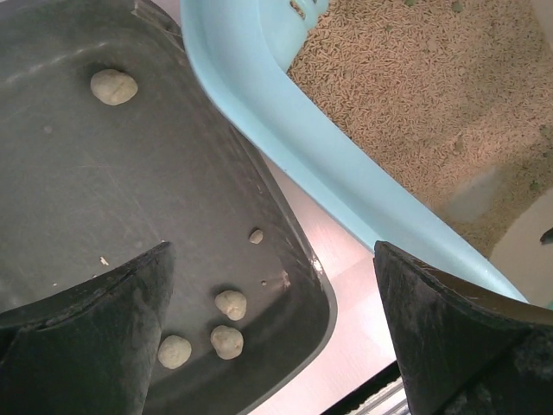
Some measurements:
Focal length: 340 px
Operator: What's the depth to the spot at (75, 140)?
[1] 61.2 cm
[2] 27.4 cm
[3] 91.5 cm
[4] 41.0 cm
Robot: [2] 27.4 cm
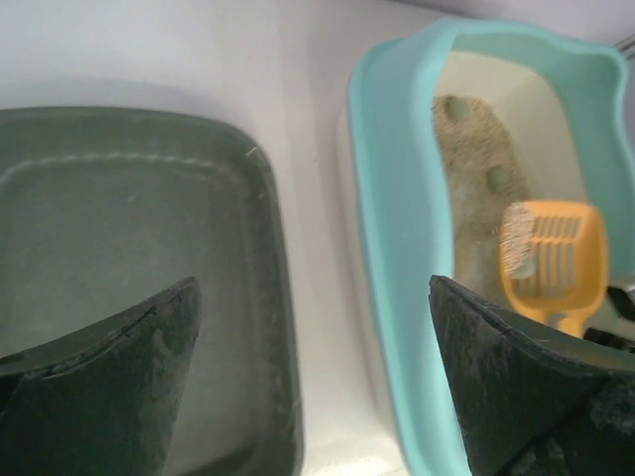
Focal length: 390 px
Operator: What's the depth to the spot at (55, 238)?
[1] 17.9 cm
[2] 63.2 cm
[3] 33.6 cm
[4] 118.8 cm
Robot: [3] 33.6 cm
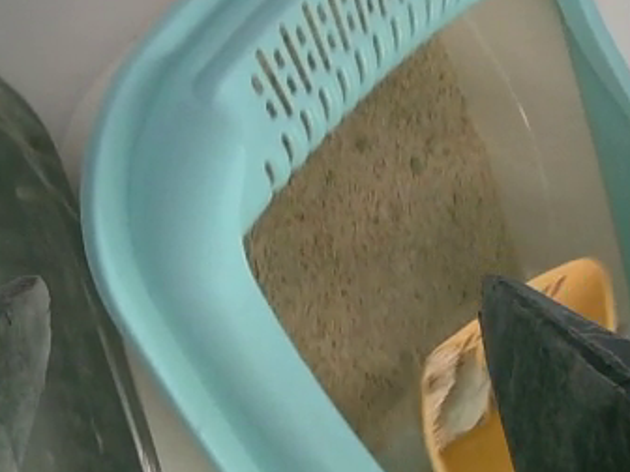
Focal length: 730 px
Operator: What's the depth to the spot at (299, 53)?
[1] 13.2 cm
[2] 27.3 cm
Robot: [2] 27.3 cm
